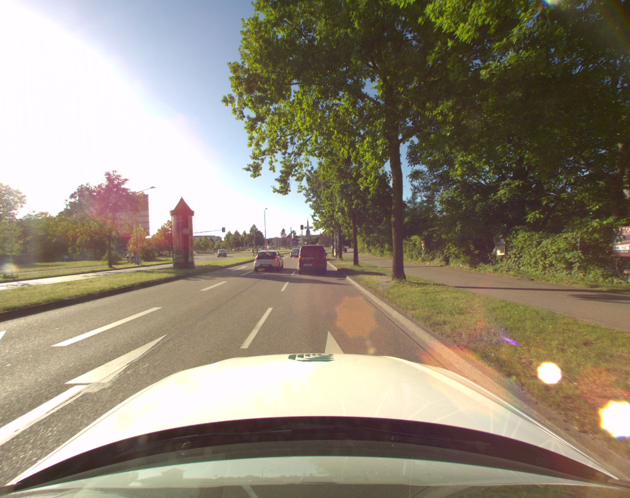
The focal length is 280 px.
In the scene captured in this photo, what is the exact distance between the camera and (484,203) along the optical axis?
1229 centimetres

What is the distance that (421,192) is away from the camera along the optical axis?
54.6 feet

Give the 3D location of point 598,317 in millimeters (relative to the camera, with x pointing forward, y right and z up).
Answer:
(5341, 5295, -1256)

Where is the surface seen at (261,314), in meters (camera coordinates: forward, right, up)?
(6.60, -1.31, -1.54)

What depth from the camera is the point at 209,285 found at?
1203 cm

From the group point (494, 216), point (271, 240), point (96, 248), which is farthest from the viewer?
point (96, 248)

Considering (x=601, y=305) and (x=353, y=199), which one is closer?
(x=601, y=305)

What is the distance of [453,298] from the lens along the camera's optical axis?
716cm

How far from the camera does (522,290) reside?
8.42 m

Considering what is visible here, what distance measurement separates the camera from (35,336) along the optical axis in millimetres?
4946

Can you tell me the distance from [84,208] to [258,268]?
24858 millimetres

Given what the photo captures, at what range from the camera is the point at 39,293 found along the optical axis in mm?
8618

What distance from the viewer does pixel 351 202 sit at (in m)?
18.5

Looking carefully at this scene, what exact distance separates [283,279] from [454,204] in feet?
31.9

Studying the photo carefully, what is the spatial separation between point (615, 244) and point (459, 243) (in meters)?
6.61

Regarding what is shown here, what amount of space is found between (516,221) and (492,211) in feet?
3.98

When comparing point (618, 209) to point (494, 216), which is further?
point (494, 216)

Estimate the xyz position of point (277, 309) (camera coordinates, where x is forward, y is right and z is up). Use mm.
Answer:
(7138, -998, -1543)

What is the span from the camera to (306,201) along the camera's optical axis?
3106cm

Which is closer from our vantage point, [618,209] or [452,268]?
[618,209]

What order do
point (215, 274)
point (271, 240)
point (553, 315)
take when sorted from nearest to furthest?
1. point (553, 315)
2. point (215, 274)
3. point (271, 240)

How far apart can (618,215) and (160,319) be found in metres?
14.4

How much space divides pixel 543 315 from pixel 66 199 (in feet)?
123
